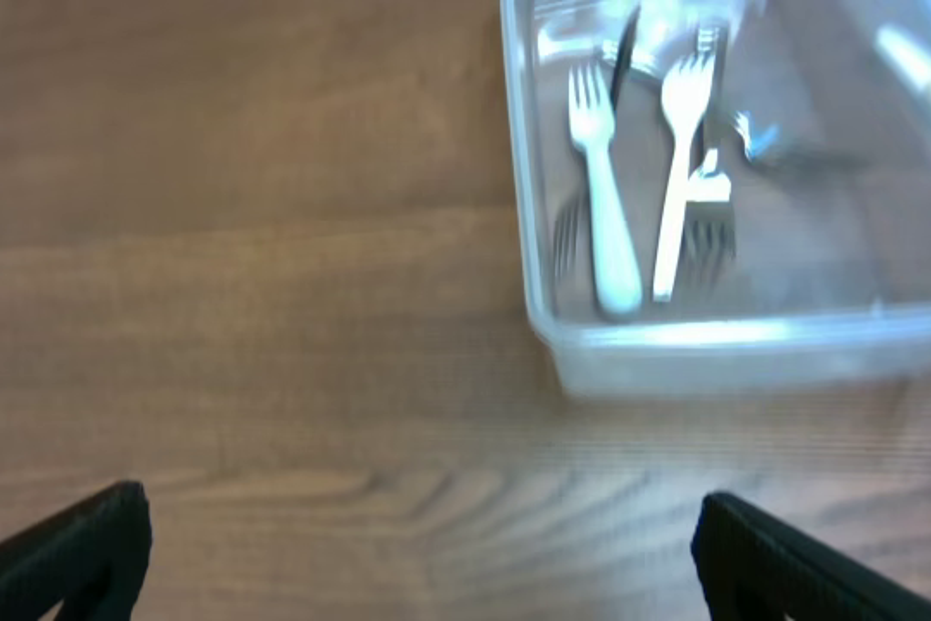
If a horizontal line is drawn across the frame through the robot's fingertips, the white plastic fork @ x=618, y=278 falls above it.
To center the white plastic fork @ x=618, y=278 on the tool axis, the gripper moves 0.10 metres to the right and 0.04 metres down.
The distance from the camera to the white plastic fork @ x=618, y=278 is 0.30 metres.
